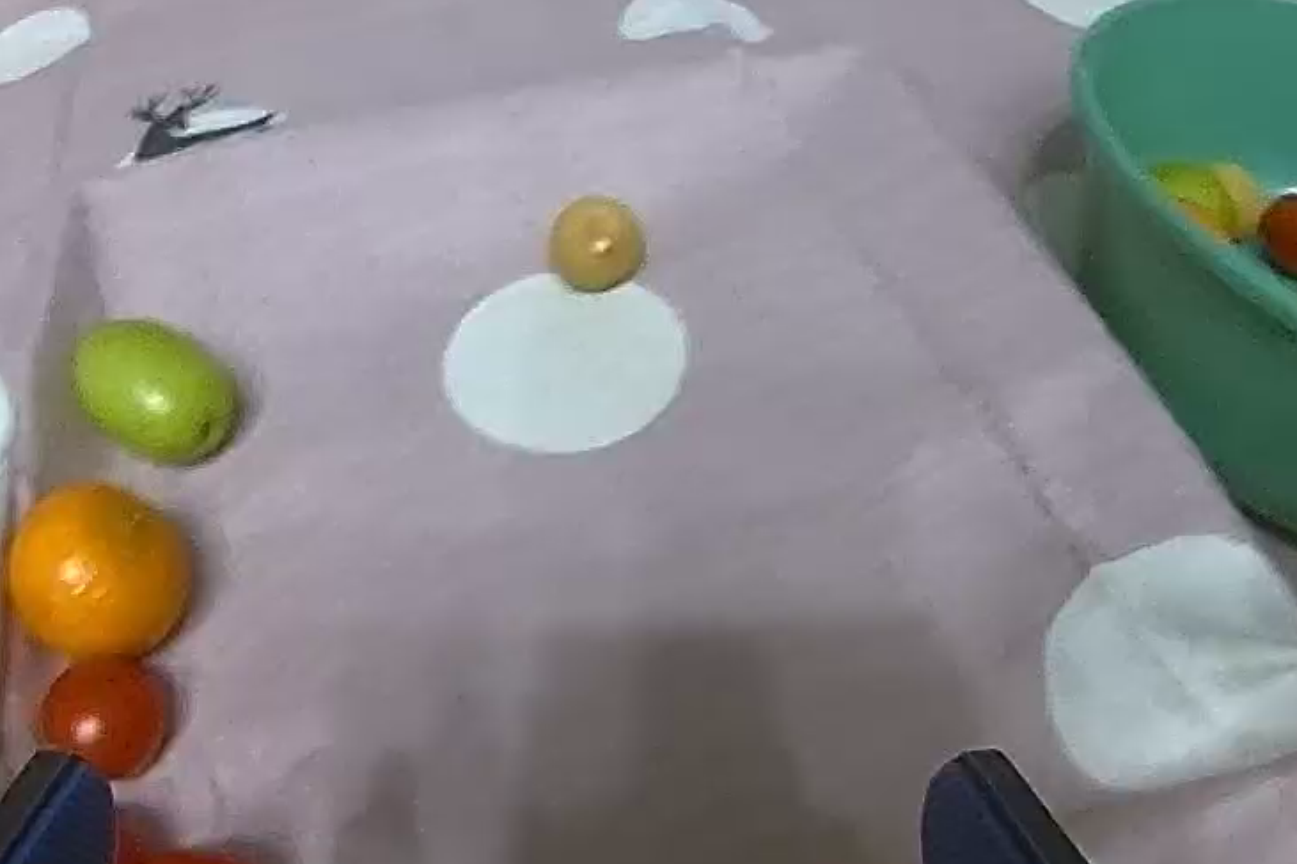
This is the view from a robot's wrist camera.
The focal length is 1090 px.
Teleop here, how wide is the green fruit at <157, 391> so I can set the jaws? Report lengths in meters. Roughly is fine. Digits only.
0.04
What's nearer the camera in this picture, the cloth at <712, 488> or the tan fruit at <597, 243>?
cloth
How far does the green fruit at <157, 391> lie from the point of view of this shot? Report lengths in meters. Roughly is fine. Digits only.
0.28
